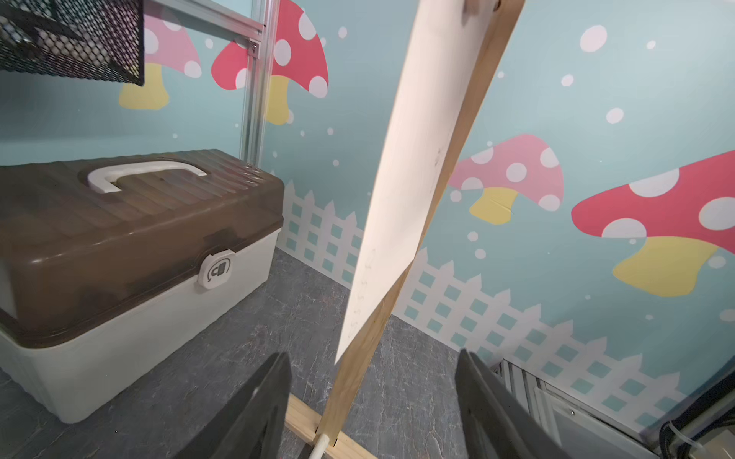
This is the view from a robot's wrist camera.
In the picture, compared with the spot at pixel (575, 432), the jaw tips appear higher.
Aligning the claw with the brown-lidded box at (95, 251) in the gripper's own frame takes 0.25 metres to the left and 0.04 metres down.
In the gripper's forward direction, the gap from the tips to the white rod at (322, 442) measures 0.11 metres.
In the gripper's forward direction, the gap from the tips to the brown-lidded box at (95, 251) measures 0.13 metres.
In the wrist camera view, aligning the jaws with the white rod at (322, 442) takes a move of 0.06 metres to the left and 0.28 metres down.
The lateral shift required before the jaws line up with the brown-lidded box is 0.25 metres to the left.
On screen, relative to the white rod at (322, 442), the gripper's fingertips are higher.
